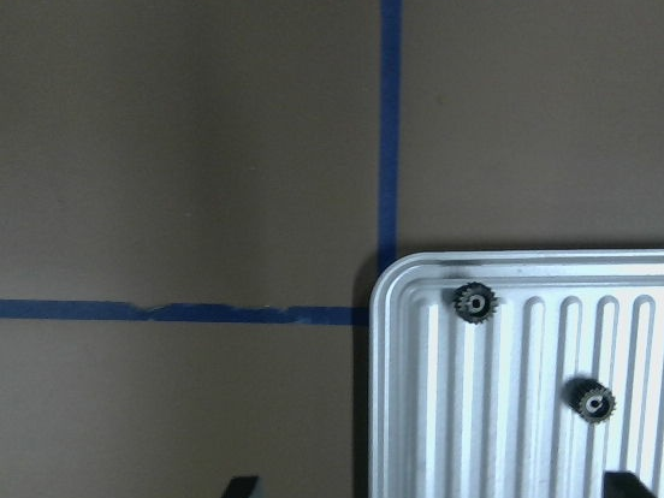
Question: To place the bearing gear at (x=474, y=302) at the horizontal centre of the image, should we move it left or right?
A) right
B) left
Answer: B) left

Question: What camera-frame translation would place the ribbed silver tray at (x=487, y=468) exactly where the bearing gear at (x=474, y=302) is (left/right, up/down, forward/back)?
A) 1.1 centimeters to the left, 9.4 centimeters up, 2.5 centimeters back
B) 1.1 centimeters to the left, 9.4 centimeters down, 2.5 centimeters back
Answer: A) 1.1 centimeters to the left, 9.4 centimeters up, 2.5 centimeters back

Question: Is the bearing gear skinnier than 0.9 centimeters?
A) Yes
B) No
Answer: B) No

